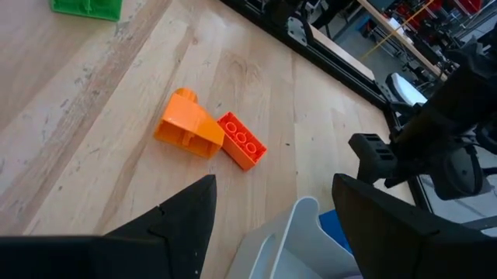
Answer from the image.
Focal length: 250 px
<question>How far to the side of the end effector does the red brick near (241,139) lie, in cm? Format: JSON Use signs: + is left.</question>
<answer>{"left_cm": 2.0}</answer>
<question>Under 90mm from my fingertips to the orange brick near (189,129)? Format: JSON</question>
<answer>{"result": false}</answer>
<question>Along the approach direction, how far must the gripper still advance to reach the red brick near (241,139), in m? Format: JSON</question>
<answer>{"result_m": 0.172}</answer>
